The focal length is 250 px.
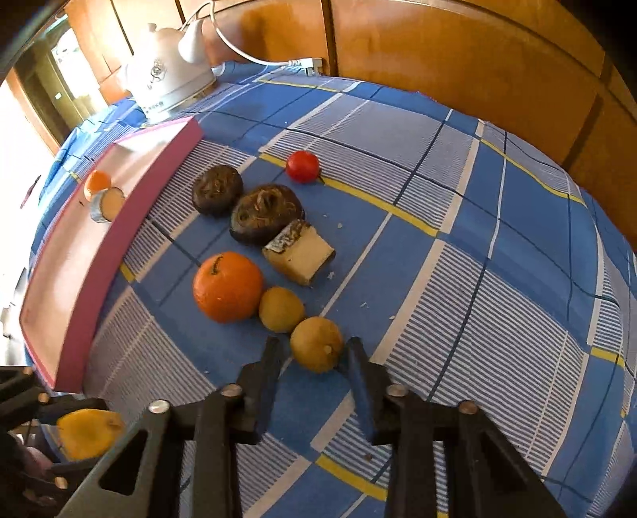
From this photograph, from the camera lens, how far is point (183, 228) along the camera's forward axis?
0.175 m

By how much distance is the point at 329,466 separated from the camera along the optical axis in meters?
0.100

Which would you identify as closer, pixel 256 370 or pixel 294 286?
pixel 256 370

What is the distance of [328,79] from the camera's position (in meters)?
0.268

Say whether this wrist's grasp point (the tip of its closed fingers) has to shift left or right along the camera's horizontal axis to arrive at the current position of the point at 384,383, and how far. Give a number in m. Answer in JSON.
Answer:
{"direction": "right", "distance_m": 0.025}

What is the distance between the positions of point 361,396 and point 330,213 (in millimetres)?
123

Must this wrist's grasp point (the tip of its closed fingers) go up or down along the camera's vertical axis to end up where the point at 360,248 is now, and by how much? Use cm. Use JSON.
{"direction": "up", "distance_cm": 5.5}

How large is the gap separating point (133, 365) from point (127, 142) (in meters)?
0.317

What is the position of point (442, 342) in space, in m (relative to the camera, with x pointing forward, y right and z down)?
(0.123, 0.073, 0.036)

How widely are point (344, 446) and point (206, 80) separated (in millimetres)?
507

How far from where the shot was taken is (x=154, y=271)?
0.527 ft

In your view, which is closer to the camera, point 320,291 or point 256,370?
point 256,370

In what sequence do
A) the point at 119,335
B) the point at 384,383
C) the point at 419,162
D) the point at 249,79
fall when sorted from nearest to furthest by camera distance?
the point at 384,383 < the point at 119,335 < the point at 419,162 < the point at 249,79

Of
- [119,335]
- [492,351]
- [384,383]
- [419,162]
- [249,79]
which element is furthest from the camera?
[249,79]

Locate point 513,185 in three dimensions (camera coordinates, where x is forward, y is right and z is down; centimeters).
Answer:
(16.2, 19.1, -8.9)

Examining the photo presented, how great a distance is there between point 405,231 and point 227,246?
0.122 m

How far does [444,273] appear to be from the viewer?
0.455 feet

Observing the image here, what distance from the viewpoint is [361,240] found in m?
0.155

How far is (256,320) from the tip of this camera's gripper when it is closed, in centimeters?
3.8

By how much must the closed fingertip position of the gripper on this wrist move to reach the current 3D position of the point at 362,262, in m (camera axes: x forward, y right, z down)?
(0.019, 0.029, -0.046)

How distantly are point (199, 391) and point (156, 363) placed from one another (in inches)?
1.53

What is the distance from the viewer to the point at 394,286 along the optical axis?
0.459 ft

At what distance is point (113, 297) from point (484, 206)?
312mm

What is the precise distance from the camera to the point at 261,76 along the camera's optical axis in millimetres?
307

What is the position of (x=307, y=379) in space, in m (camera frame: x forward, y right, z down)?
(0.123, -0.003, 0.054)

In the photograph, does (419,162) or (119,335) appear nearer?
(119,335)

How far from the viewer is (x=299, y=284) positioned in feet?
0.477
